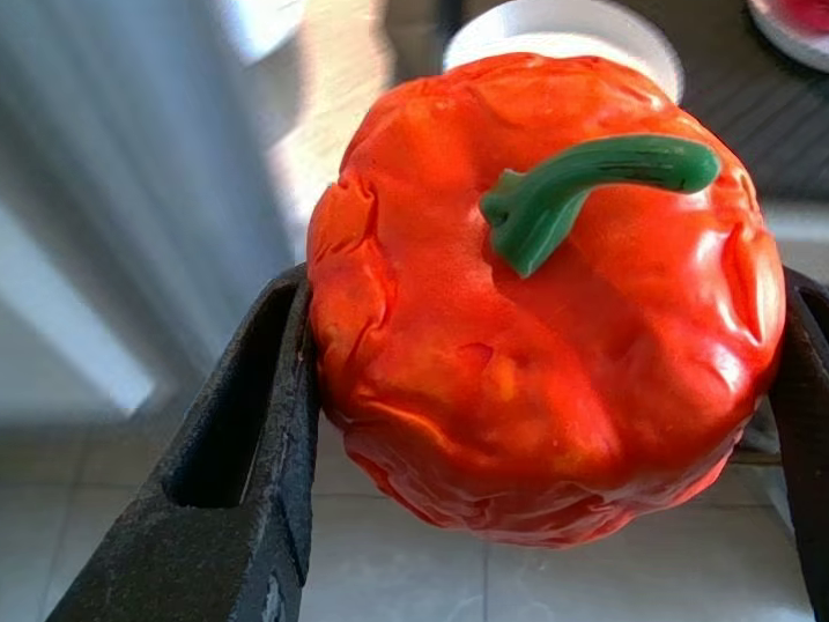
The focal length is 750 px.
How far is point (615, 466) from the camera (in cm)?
8.8
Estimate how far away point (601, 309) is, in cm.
9.0
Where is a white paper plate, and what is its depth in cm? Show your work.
Position in the image: (549, 24)
Edges: (464, 25), (676, 55)
Size in pixels = √((676 − 464)² + (55 − 25)²) = 214 px
Physical size ≈ 9.4 cm
Distance = focal length × physical size ÷ size in pixels = 750 × 9.4 ÷ 214 = 32.9 cm
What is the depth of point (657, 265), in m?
0.09
